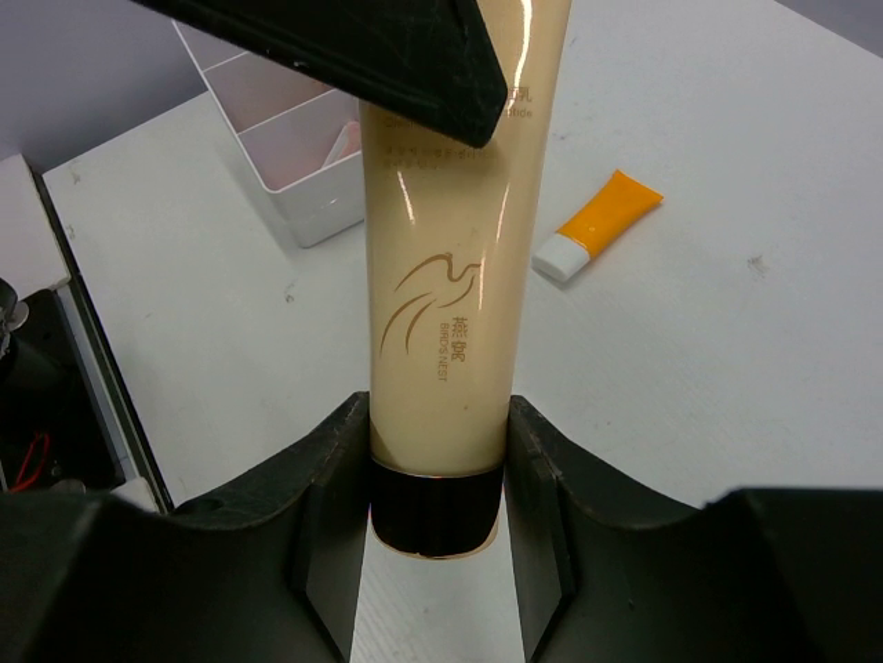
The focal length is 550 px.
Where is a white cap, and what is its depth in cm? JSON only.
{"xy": [562, 257], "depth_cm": 39.9}
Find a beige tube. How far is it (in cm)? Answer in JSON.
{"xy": [442, 276], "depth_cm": 11.1}
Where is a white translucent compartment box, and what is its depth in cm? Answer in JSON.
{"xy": [283, 131], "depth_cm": 40.4}
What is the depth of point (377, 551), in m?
0.333
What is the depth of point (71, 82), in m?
0.517
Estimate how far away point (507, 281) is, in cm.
11.5
